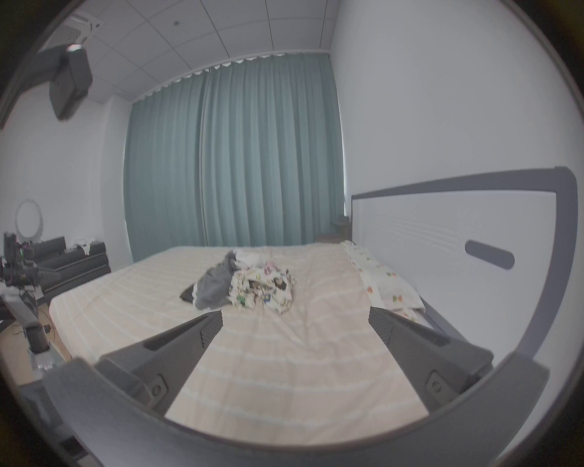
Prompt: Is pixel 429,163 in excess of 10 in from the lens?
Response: Yes

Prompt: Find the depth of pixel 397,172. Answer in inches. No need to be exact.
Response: Pixel 397,172 sits about 27 in away.

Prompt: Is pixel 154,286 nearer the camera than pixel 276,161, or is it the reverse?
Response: The closer one is pixel 154,286.

